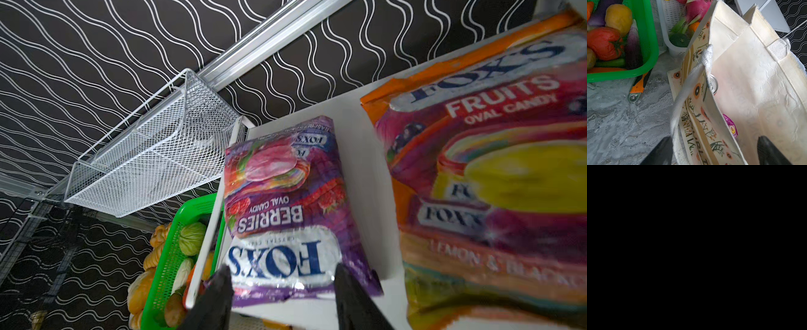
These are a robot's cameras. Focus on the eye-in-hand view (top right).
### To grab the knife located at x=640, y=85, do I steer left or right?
Left

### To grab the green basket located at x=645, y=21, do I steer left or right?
Left

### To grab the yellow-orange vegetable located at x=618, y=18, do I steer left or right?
Left

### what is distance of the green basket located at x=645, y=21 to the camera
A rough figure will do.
35 cm

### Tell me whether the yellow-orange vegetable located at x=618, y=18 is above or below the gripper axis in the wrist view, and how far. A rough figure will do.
Up by 5 cm

